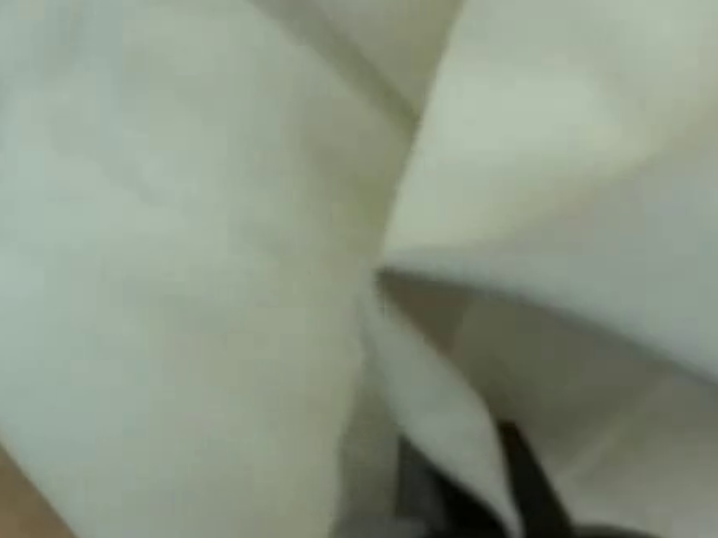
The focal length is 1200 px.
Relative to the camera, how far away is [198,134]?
219 mm

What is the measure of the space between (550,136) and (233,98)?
6.3 centimetres

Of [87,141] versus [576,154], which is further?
[87,141]

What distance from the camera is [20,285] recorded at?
218 millimetres

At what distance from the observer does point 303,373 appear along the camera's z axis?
0.219 meters

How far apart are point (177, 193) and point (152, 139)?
11 mm

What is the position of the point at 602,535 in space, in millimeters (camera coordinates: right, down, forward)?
(27, 30, 133)

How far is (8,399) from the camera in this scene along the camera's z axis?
22.0 cm

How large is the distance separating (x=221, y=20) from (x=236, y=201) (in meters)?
0.032

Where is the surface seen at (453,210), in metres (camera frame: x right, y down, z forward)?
(0.014, -0.008, 0.179)

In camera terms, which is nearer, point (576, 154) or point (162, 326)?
point (576, 154)

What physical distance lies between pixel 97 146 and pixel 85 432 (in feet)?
0.174

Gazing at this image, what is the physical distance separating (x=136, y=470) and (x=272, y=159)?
63 mm

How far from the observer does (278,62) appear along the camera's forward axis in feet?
0.717

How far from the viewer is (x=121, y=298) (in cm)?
21.9

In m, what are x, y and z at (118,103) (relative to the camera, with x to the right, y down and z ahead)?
(-0.043, -0.030, 0.216)

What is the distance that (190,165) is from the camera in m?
0.219

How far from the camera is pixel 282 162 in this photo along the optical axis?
0.220 m

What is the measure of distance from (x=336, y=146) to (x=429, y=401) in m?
0.070

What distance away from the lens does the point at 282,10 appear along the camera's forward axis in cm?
21.7
